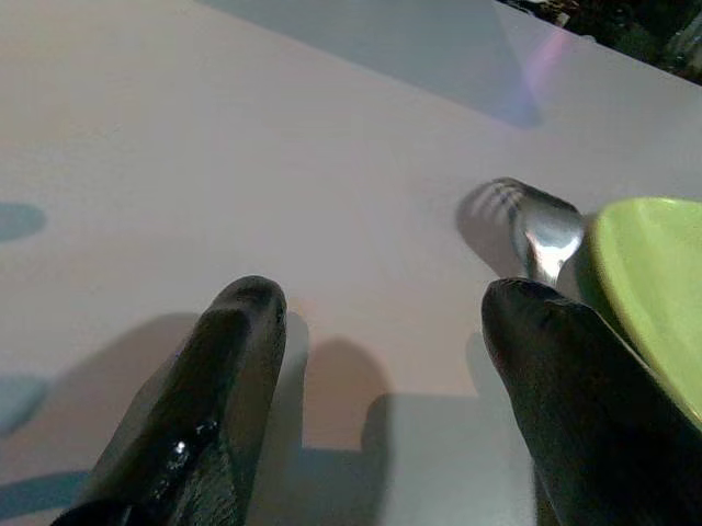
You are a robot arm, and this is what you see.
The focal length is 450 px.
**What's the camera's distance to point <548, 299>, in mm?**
Seen from the camera, point <548, 299> lies at a depth of 83 mm.

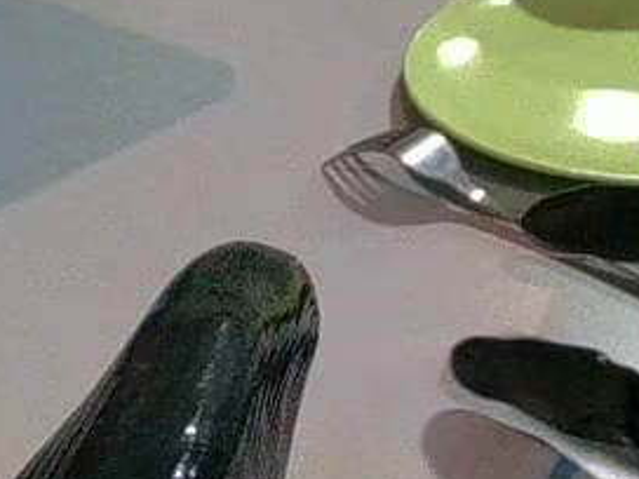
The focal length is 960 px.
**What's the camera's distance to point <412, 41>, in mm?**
Seen from the camera, point <412, 41> lies at a depth of 455 mm.

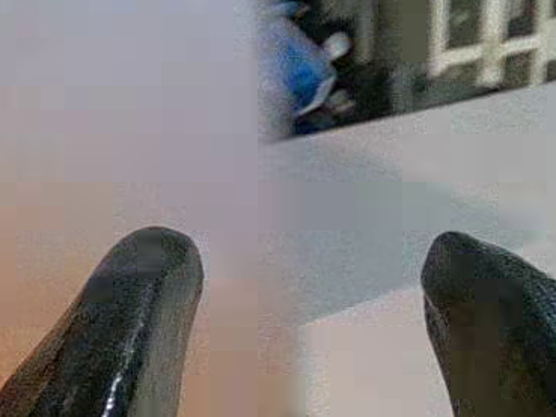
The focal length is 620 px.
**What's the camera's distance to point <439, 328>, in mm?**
Seen from the camera, point <439, 328> lies at a depth of 103 mm.

